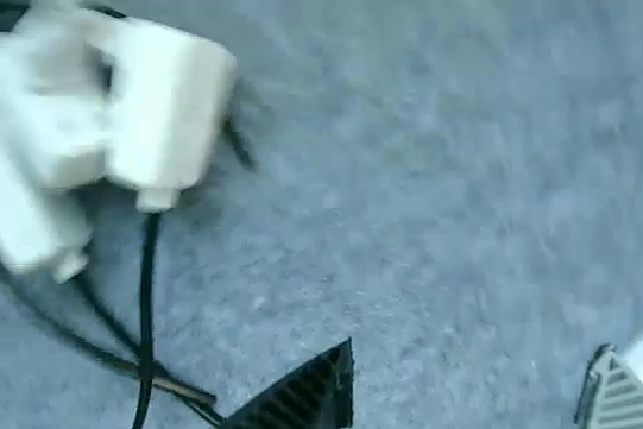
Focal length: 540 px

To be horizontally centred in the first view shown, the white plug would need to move right.
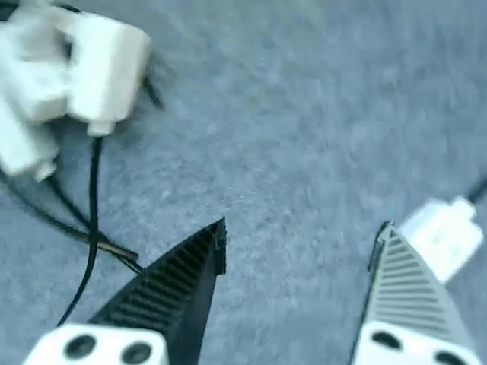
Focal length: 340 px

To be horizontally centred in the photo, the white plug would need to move right.
